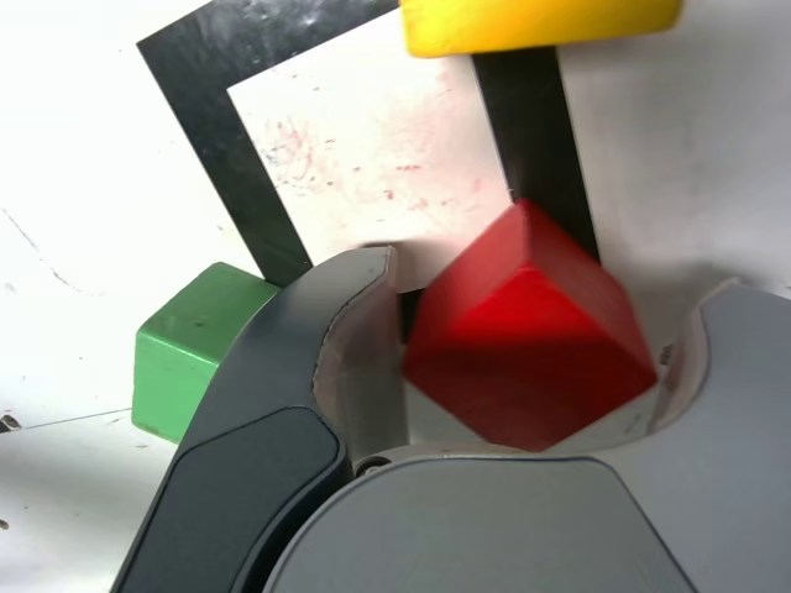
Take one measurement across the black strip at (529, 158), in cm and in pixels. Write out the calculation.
Physical span ≈ 1.8 cm
Opposite edges: (502, 164), (575, 148)
Span in the image = √((575 − 502)² + (164 − 148)²) = 75 px
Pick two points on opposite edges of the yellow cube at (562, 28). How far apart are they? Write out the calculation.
Physical span ≈ 3.9 cm
Opposite edges: (406, 28), (669, 28)
Span in the image = 669 − 406 = 263 px
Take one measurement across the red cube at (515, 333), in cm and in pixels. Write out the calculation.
Physical span ≈ 5.3 cm
Opposite edges: (448, 266), (599, 416)
Span in the image = √((599 − 448)² + (416 − 266)²) = 213 px
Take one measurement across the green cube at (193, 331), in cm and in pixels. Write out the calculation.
Physical span ≈ 5.4 cm
Opposite edges: (135, 423), (235, 268)
Span in the image = √((235 − 135)² + (423 − 268)²) = 184 px
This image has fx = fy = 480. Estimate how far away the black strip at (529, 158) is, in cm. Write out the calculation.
Distance from the camera = focal length × physical span ÷ span in the image = 480 × 1.8 ÷ 75 = 11.5 cm
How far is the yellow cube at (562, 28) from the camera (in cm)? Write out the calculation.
Distance from the camera = focal length × physical span ÷ span in the image = 480 × 3.9 ÷ 263 = 7.1 cm
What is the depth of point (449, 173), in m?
0.13
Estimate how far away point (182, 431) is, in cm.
13.8
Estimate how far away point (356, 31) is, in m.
0.11
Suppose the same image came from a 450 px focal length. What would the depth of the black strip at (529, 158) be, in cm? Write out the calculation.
Distance from the camera = focal length × physical span ÷ span in the image = 450 × 1.8 ÷ 75 = 10.8 cm
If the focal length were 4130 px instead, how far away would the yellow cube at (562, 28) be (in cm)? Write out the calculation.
Distance from the camera = focal length × physical span ÷ span in the image = 4130 × 3.9 ÷ 263 = 61.2 cm
